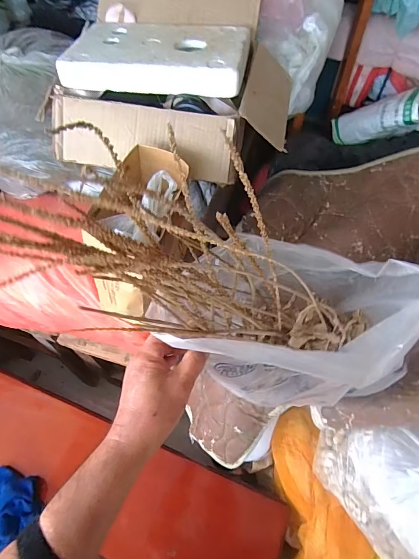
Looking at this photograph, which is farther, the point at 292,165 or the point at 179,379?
the point at 292,165

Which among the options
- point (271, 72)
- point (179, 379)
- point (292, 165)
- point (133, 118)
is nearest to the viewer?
point (179, 379)

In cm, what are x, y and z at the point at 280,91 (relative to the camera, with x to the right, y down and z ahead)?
(14.3, -38.2, 73.6)

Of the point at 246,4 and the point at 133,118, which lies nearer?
the point at 133,118

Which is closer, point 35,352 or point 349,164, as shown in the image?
point 349,164

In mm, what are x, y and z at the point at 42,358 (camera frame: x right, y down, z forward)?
(-650, 308, 1404)

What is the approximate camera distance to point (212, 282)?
0.362m

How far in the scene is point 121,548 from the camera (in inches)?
42.70

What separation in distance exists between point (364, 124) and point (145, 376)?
1.044m

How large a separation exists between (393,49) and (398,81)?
0.095 m

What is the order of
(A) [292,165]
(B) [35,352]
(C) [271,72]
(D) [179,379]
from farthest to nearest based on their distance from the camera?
(B) [35,352]
(A) [292,165]
(C) [271,72]
(D) [179,379]

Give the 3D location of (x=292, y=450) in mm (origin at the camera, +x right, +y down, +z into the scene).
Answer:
(196, 404, 857)

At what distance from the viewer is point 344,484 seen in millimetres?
742

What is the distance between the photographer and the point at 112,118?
661 millimetres

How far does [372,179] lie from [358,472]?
28.90 inches

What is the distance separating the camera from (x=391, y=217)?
92.5 cm

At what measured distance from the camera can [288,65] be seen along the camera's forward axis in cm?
79.3

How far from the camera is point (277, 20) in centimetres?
76.6

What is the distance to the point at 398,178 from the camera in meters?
0.962

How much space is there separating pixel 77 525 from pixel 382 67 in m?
1.336

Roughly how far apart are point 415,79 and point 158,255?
1174 mm

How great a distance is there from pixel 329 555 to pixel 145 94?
39.00 inches

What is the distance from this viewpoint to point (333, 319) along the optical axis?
1.448 feet
